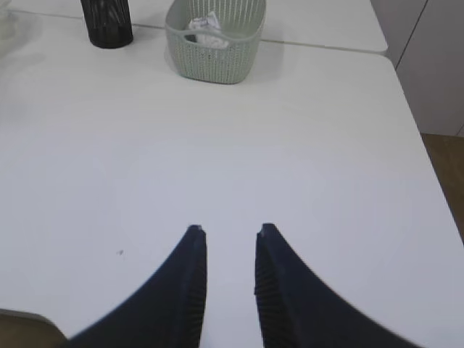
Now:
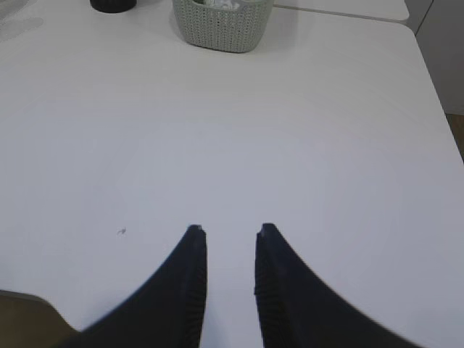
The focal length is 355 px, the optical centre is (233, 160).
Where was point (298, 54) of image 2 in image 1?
[284, 84]
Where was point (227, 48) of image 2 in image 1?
[218, 80]
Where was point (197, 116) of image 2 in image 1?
[191, 144]
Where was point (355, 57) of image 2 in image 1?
[337, 87]
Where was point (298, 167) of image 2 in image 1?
[285, 192]
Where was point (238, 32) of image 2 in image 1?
[228, 66]
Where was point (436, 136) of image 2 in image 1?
[413, 160]
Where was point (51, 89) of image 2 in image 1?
[54, 121]
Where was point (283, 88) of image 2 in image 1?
[270, 117]
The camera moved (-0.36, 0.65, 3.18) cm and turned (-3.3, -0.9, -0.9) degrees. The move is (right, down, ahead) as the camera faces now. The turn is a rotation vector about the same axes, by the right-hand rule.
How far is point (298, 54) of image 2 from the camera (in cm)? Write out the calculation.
In image 1: (284, 84)
Lens distortion: small
Corrected for the turn = (284, 84) rotated by (3.3, 0.9, 0.9) degrees = (292, 63)
Shift in y = 63 - 54 = 9 px, too small to triangulate
Depth ≈ 58.1 cm
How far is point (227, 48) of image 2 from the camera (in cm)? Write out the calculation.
In image 1: (218, 80)
Lens distortion: small
Corrected for the turn = (218, 80) rotated by (3.3, 0.9, 0.9) degrees = (225, 58)
Shift in y = 58 - 48 = 10 px
Pixels from centre = 58 - 160 = -102 px
Depth = (focal length × move down - pixels from centre × move ahead) / shift = (355 × 0.65 - (-102) × 3.18) / 10 = (230.75 - (-324.36)) / 10 = 555.11 / 10 = 55.5 cm
